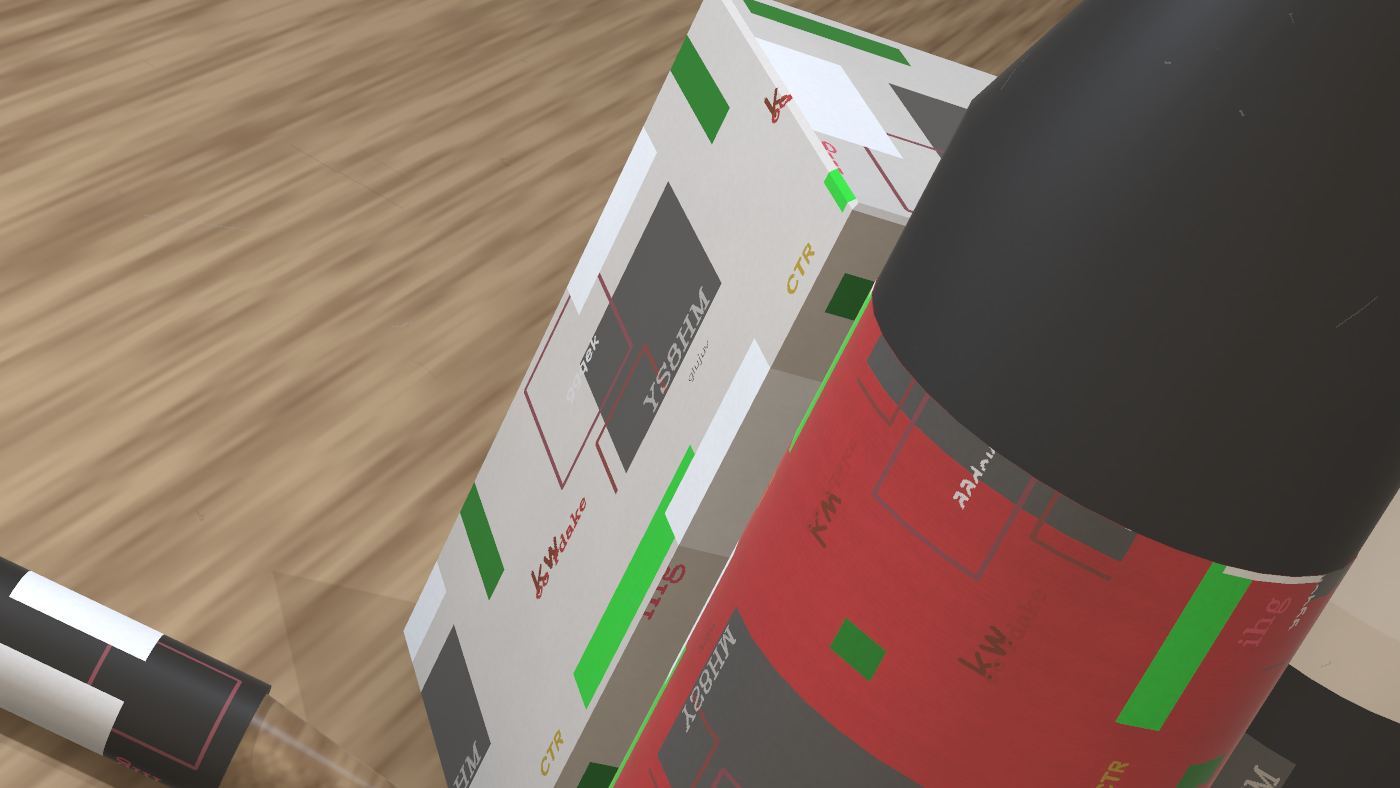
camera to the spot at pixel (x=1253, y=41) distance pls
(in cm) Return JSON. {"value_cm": 27.8}
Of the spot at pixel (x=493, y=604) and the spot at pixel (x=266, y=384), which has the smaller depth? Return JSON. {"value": "spot at pixel (x=493, y=604)"}
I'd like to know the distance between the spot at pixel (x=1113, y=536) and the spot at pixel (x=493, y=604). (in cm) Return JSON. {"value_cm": 13.9}
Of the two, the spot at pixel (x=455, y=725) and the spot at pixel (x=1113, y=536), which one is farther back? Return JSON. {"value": "spot at pixel (x=455, y=725)"}
